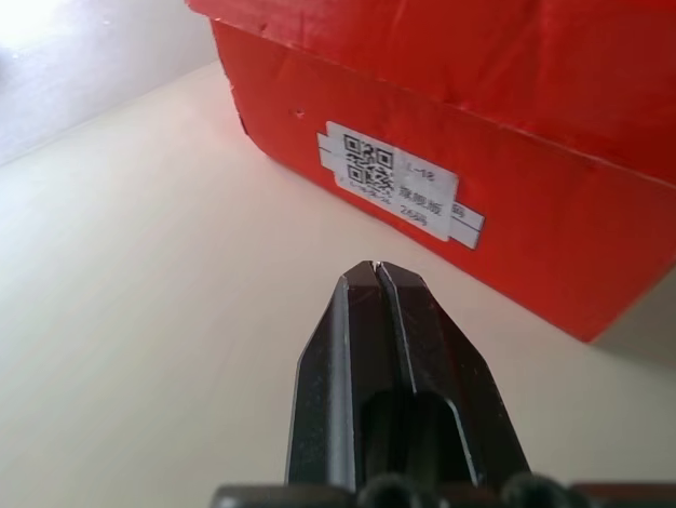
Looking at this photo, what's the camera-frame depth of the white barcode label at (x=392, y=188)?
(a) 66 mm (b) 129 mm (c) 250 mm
b

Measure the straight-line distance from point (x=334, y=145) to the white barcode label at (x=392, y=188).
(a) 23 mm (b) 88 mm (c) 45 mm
a

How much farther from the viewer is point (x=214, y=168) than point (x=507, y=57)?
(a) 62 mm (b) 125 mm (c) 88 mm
c

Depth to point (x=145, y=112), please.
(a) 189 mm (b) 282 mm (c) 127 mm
a

